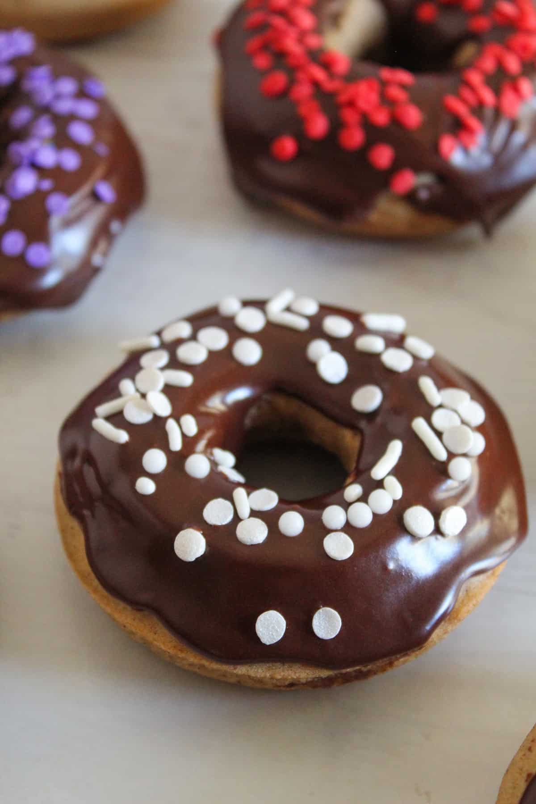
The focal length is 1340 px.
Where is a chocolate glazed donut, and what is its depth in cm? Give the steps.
Location: (262, 541)
Opposite edges: (60, 486), (522, 502)
Apparent size = √((522 − 60)² + (502 − 486)²) = 462 px
Real size ≈ 7.8 cm
Distance from the camera = focal length × real size / apparent size = 1340 × 7.8 / 462 = 22.6 cm
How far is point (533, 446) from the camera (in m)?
0.26
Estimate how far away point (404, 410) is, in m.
0.23
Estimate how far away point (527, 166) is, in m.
0.28
